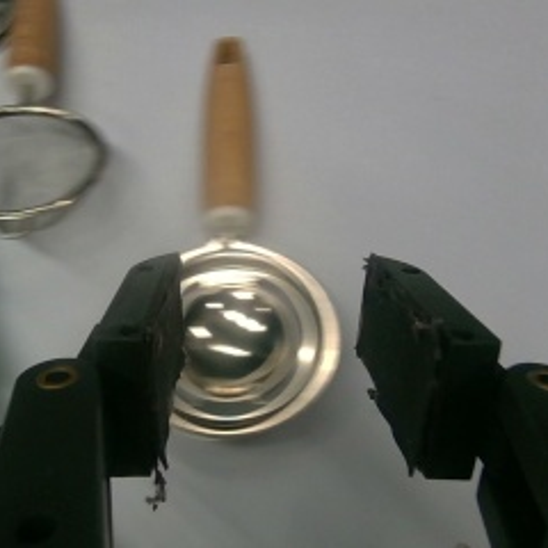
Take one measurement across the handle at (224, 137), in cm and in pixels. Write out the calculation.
Actual size: about 2.0 cm
Opposite edges: (206, 137), (252, 137)
Size in the image = 252 - 206 = 46 px
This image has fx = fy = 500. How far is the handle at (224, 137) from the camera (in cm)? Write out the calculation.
Depth = focal length * actual size / size in the image = 500 * 2.0 / 46 = 21.7 cm
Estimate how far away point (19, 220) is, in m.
0.184
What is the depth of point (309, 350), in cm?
16.8
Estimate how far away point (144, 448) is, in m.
0.077
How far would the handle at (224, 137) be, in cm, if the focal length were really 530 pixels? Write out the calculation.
Depth = focal length * actual size / size in the image = 530 * 2.0 / 46 = 23.0 cm
